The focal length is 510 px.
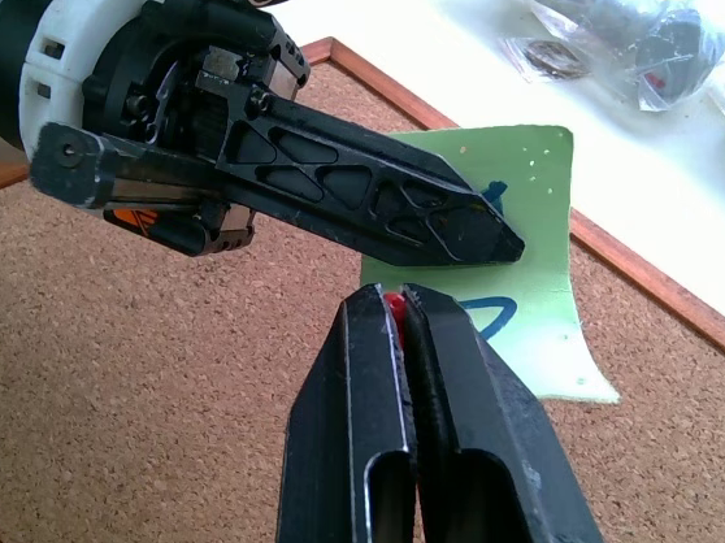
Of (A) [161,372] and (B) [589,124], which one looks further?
(B) [589,124]

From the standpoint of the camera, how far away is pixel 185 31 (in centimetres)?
11.0

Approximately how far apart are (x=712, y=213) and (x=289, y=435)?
1.022 feet

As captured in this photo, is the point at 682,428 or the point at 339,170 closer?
the point at 339,170

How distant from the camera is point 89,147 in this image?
8.3 cm

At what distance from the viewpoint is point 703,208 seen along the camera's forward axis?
29.5 cm

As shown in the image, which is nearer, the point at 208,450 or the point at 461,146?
the point at 461,146

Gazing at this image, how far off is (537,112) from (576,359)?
0.829 feet

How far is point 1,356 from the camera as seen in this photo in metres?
0.17

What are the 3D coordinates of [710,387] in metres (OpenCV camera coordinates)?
(0.144, 0.048, 0.215)

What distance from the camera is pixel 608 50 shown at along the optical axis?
34.0 cm

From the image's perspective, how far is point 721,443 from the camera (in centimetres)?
20.0

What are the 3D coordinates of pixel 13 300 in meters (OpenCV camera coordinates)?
(-0.133, 0.011, 0.186)

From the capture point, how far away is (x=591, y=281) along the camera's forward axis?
0.24 meters

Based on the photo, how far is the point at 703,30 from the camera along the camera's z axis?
0.31 metres

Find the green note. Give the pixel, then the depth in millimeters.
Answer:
[524,263], 124 millimeters

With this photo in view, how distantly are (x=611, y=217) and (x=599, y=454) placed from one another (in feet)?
0.45

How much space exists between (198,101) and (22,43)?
0.04 m
